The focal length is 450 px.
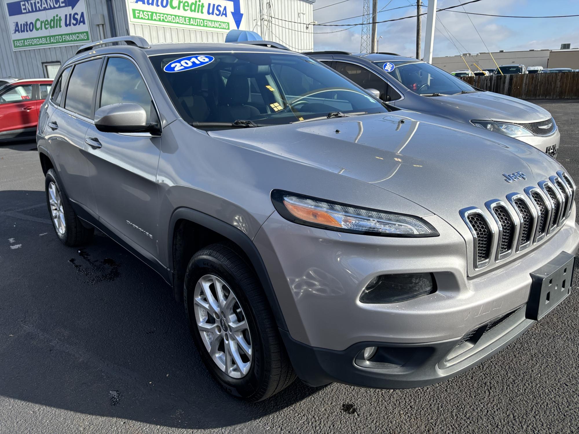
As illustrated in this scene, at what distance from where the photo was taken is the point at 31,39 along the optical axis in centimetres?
1747

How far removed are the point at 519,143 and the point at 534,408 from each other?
4.67 ft

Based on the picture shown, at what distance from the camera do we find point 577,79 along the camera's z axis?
20.6 meters

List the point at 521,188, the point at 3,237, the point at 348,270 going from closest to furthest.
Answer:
the point at 348,270 → the point at 521,188 → the point at 3,237

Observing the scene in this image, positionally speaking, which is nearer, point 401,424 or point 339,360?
point 339,360

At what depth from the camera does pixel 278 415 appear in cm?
217

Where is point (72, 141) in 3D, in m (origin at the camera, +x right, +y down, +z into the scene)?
(-1.75, -0.61, 3.62)

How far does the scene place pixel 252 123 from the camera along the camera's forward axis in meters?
2.51

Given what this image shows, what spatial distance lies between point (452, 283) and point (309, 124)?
126 centimetres

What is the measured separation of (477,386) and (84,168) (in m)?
3.05

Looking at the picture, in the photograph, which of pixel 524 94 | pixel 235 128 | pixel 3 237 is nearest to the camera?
pixel 235 128

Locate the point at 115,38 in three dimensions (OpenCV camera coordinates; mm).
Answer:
(-1365, -1400, 3529)

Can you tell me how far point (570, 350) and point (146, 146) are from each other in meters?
2.67

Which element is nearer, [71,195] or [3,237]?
[71,195]

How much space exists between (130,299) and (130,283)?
28cm

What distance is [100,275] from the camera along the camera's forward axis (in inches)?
148

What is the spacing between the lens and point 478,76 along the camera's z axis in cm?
2380

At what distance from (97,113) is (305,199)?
1.47m

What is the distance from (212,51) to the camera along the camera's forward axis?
122 inches

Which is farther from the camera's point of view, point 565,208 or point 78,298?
point 78,298

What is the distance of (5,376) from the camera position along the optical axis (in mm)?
2494

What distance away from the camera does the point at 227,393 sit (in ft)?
7.50

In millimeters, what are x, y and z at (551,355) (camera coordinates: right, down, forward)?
(1453, 770, 2494)
